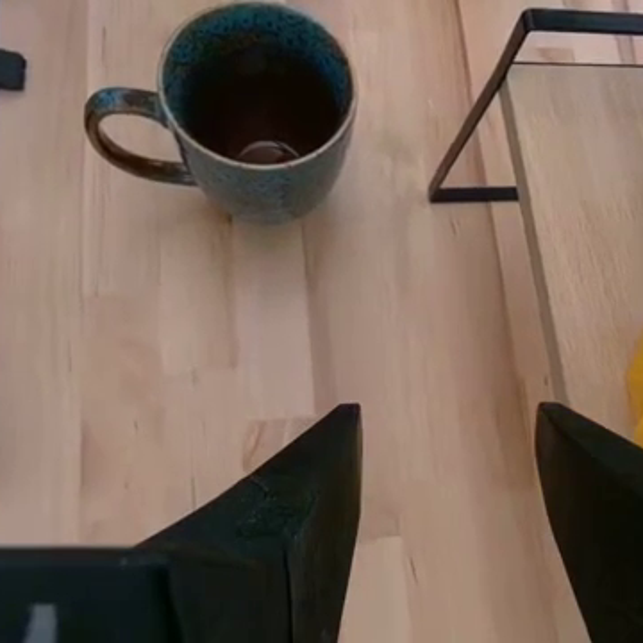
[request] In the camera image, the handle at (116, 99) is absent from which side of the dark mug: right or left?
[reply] right
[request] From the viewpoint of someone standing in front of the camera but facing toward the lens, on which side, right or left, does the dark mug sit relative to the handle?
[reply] left
